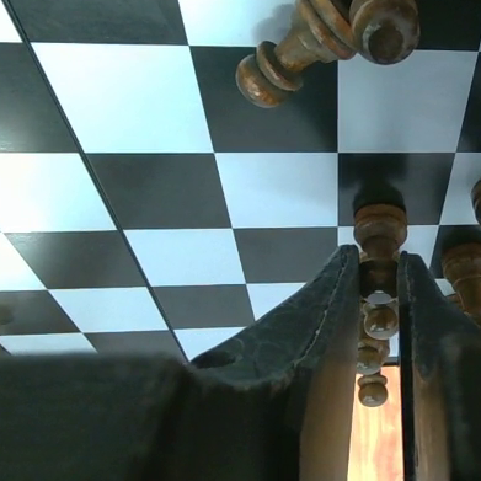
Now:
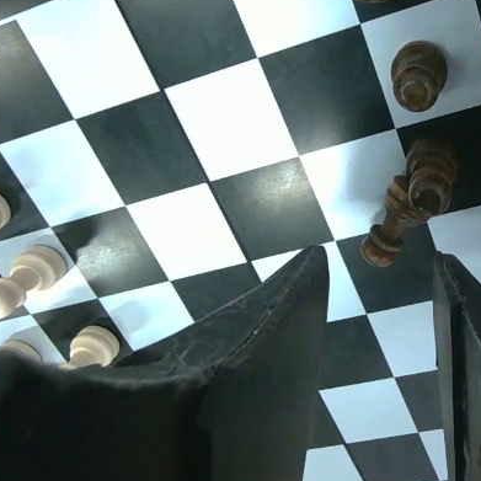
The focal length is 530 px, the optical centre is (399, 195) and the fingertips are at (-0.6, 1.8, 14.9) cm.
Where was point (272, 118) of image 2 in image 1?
out of view
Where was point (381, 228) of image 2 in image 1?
[276, 51]
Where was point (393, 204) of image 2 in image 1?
[309, 23]
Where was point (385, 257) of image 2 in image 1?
[274, 96]
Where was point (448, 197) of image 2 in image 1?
[414, 42]
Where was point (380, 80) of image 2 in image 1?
out of view
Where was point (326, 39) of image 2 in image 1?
out of view
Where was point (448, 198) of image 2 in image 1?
[414, 44]
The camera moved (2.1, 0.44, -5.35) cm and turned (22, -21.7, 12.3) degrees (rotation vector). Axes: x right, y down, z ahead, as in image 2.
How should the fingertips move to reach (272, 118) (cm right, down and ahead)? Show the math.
Match in image 1: out of view, so can't triangulate
Estimated depth ≈ 15.9 cm
Right of the camera = (x - centre x) · depth / focal length = (272 - 399) · 15.9 / 530 = -3.8 cm
Down from the camera = (y - centre y) · depth / focal length = (118 - 195) · 15.9 / 530 = -2.3 cm
From the fingertips = (right, down, depth) - fingertips = (-3.8, -2.3, 15.9) - (-0.6, 1.8, 14.9) = (-3.2, -4.1, 1.0) cm
Between the fingers? no
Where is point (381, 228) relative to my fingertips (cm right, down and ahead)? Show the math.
Match in image 1: (276, 51)
Lens distortion: small
With the camera's turn undone = (276, 51) rotated by (-22, 21.7, -12.3) degrees = (476, 267)
Shift in x = 476 - 381 = 95 px
Pixels from centre = 476 - 399 = 77 px
Depth = (focal length · move right - pixels from centre · move ahead) / shift = (530 · 2.1 - 77 · (-5.35)) / 95 = (1113 - (-411.95)) / 95 = 1524.95 / 95 = 16.1 cm
Right of the camera = (x - centre x) · depth / focal length = (381 - 399) · 16.1 / 530 = -0.5 cm
Down from the camera = (y - centre y) · depth / focal length = (228 - 195) · 16.1 / 530 = 1.0 cm
From the fingertips = (right, down, depth) - fingertips = (-0.5, 1.0, 16.1) - (-0.6, 1.8, 14.9) = (0.1, -0.8, 1.2) cm
Between the fingers? maybe
